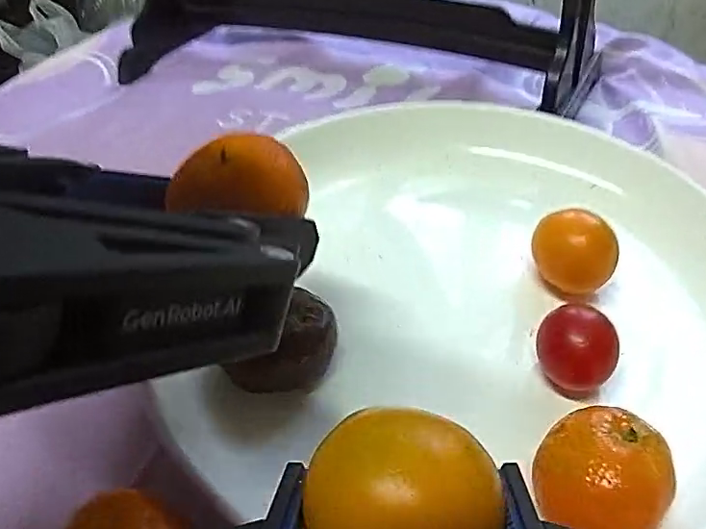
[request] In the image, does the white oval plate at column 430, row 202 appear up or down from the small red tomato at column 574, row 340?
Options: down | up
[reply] up
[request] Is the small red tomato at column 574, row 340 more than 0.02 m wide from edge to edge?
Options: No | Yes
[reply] Yes
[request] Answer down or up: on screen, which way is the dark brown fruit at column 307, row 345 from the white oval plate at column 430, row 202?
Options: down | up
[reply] down
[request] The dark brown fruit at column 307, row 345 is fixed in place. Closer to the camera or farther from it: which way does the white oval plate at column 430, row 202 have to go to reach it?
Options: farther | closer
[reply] closer
